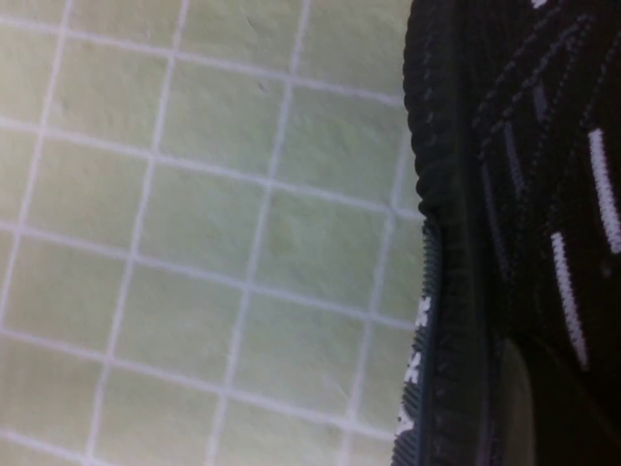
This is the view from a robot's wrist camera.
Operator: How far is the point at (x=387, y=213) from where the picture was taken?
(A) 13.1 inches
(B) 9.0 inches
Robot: B
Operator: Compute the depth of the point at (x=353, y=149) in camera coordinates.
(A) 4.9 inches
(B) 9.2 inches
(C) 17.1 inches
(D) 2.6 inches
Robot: B
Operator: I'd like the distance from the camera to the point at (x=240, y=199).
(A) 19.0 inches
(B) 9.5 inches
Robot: B
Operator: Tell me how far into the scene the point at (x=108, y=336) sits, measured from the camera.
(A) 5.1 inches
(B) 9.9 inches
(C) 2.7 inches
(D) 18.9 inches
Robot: B
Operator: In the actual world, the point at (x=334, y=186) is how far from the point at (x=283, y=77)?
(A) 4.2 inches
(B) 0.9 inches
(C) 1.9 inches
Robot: C
